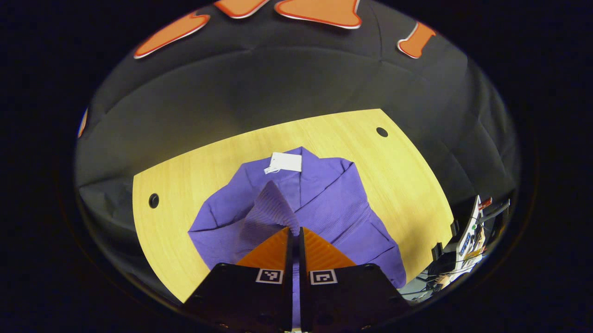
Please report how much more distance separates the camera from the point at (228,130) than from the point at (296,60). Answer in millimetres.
181 mm

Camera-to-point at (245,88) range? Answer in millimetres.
275 mm

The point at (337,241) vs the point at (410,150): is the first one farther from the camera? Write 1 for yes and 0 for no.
0

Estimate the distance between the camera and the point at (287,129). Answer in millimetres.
486 mm

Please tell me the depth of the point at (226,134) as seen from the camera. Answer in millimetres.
430 mm

